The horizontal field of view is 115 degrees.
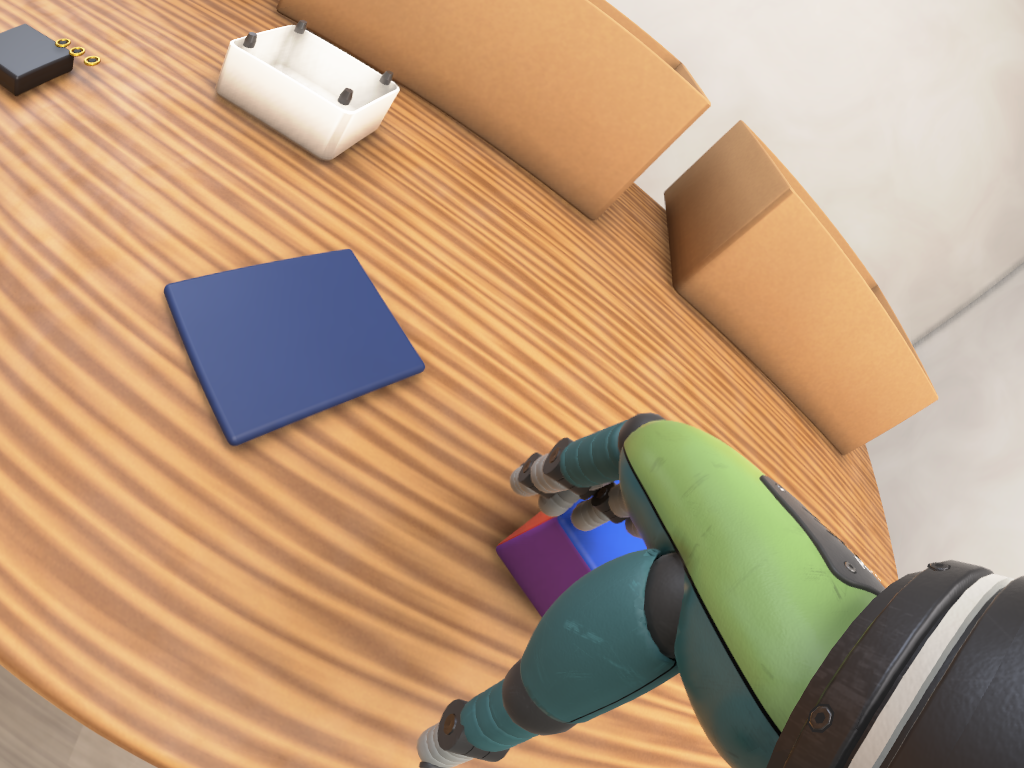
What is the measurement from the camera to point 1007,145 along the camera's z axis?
105.9cm

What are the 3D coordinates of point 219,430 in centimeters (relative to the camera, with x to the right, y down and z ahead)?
(-13.9, 2.2, 21.4)

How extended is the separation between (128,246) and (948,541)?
2.03m

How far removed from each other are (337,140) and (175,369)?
22.3 centimetres

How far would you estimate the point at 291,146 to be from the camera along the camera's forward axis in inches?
13.59

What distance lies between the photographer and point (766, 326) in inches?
24.16

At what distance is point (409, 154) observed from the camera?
432 mm

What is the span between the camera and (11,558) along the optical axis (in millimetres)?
125

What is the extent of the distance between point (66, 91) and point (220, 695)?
0.41m

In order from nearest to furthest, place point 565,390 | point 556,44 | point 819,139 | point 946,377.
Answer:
point 565,390 → point 556,44 → point 819,139 → point 946,377

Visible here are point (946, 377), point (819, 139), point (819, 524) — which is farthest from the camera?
point (946, 377)

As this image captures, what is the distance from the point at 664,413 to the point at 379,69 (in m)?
0.48

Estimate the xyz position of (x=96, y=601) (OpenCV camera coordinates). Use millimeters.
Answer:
(-165, 87, 142)

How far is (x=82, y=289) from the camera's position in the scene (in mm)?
196

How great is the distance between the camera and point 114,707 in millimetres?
125

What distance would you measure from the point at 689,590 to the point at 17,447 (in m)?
0.25

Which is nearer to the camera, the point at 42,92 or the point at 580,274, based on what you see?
the point at 42,92

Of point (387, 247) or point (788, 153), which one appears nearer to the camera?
point (387, 247)

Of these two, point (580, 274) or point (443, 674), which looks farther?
point (580, 274)

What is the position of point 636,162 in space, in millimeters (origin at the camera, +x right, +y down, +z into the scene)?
(137, -243, 513)

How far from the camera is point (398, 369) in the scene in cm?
28.9

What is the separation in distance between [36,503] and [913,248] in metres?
2.25

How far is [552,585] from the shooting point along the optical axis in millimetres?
248
